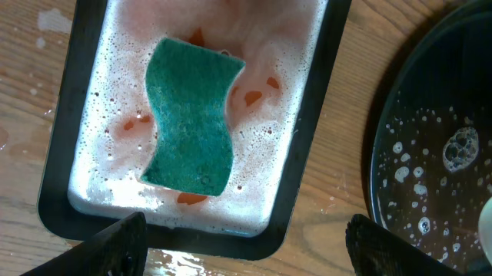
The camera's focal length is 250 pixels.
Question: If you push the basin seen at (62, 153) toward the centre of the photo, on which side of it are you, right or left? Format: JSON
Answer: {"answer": "left"}

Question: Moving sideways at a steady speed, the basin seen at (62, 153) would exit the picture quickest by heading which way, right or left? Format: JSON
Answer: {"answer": "left"}

